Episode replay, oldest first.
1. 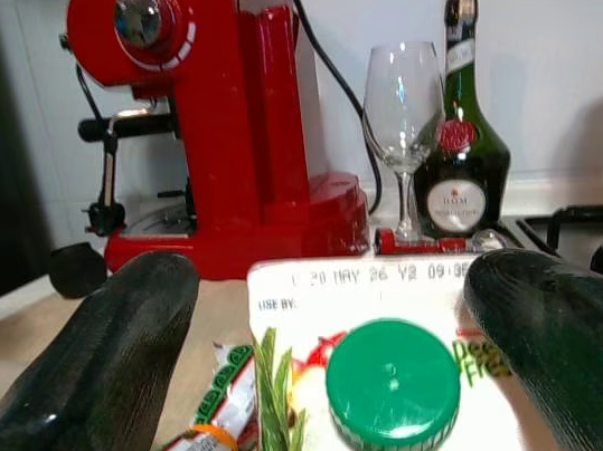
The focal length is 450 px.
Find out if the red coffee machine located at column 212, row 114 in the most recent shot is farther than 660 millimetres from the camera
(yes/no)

No

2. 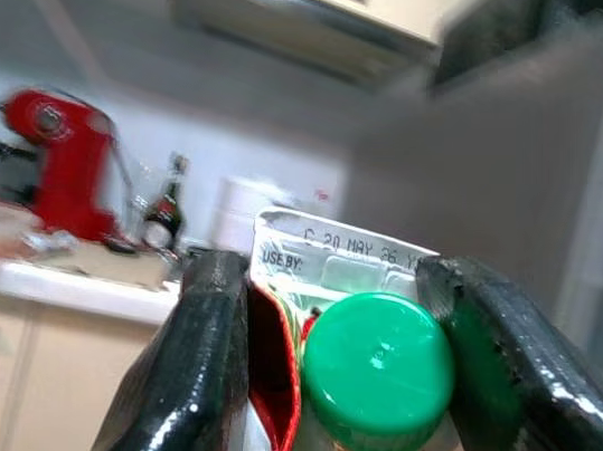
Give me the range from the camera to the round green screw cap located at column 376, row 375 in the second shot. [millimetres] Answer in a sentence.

Along the camera's viewing axis, the round green screw cap located at column 376, row 375 in the second shot is 75 millimetres out.

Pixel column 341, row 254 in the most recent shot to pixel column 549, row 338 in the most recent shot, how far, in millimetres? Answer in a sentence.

Measured in 3D, the distance from pixel column 341, row 254 in the most recent shot to pixel column 549, row 338 in the most recent shot is 52 millimetres.

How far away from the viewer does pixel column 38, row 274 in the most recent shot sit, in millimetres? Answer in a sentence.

Along the camera's viewing axis, pixel column 38, row 274 in the most recent shot is 608 millimetres out.

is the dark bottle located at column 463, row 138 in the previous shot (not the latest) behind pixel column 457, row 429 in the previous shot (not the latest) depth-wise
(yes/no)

Yes

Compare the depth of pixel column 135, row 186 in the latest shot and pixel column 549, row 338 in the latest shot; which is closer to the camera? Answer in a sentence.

In the depth comparison of pixel column 135, row 186 in the latest shot and pixel column 549, row 338 in the latest shot, the closer one is pixel column 549, row 338 in the latest shot.

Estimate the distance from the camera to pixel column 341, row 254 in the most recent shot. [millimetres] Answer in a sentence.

The distance between the lens and pixel column 341, row 254 in the most recent shot is 107 millimetres.

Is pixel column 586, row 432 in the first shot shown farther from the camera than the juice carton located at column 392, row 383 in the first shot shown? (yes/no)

No

